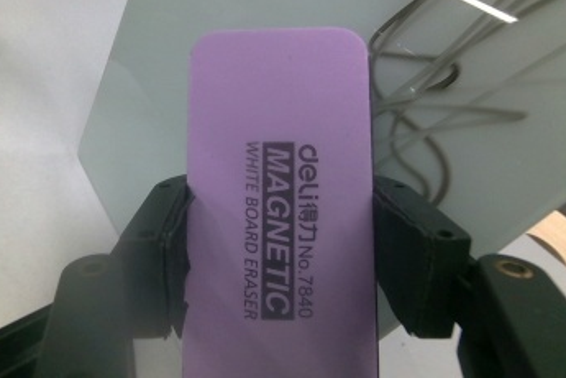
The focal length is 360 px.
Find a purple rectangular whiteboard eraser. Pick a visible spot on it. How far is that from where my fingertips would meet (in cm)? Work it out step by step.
Where the fingertips would meet: pixel (273, 201), depth ~ 11.2 cm
Purple rectangular whiteboard eraser: pixel (281, 283), depth ~ 8.2 cm
Ahead = object depth - fingertip depth = 8.2 - 11.2 = -3.0 cm
Right of the fingertips ~ -0.1 cm
Down from the fingertips ~ 1.7 cm
Total distance = sqrt(ahead**2 + right**2 + down**2) = sqrt((-3.0)**2 + (-0.1)**2 + 1.7**2) = 3.4 cm
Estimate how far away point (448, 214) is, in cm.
9.4
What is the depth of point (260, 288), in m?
0.083
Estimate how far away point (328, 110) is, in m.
0.084
